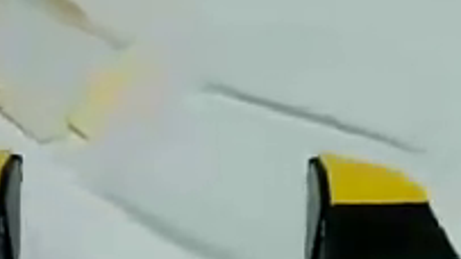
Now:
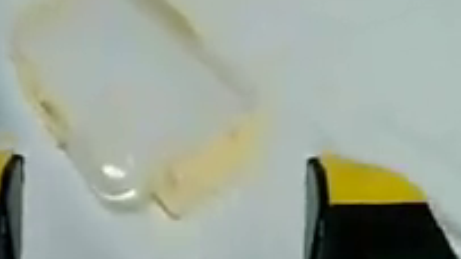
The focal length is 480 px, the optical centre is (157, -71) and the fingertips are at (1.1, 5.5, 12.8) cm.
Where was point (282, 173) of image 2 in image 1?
[178, 113]
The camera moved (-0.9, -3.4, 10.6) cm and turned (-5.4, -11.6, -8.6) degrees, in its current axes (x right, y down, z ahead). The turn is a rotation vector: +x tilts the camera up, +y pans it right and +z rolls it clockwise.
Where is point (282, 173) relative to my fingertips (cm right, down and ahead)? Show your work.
Match in image 1: (178, 113)
Lens distortion: too large to triangulate
Estimated depth ≈ 22.0 cm
Right of the camera ≈ 6.5 cm
Down from the camera ≈ 12.7 cm
Offset = (right, down, depth) - fingertips = (6.5, 12.7, 22.0) - (1.1, 5.5, 12.8) = (5.4, 7.2, 9.2) cm
Would closing now pinch that exact spot? no
